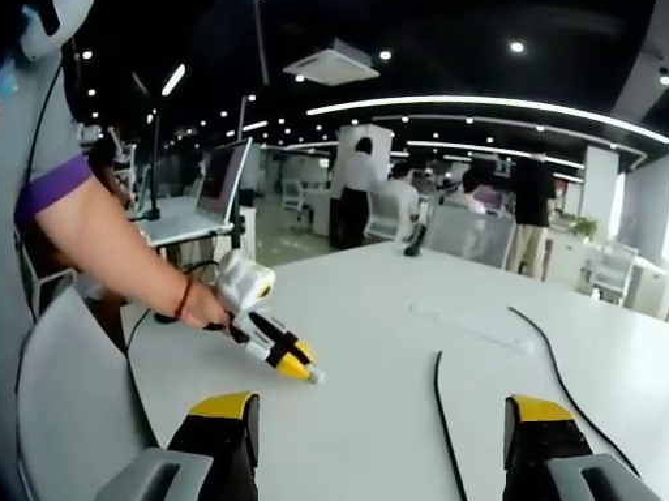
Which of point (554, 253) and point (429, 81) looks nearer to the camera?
point (554, 253)

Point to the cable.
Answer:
(446, 436)

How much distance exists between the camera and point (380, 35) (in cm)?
234.0

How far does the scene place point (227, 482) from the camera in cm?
7.0

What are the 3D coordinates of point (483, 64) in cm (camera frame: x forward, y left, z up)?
(241.1, -166.7, 229.3)

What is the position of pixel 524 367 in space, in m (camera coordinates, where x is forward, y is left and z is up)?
(0.386, -0.344, -0.214)

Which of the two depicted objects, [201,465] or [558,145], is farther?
[558,145]

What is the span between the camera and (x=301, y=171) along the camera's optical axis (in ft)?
17.475

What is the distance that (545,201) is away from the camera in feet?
6.601

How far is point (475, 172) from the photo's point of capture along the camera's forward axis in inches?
108.20

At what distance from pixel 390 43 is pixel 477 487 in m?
3.519

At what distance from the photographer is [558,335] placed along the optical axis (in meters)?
0.478

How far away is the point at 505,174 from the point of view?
2848 millimetres

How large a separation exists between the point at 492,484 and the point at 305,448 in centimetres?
21.9

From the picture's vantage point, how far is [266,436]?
0.269 metres

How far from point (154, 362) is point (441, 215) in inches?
53.06

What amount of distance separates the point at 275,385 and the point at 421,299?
457mm

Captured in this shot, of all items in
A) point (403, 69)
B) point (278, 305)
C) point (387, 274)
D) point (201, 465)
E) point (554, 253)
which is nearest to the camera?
point (201, 465)
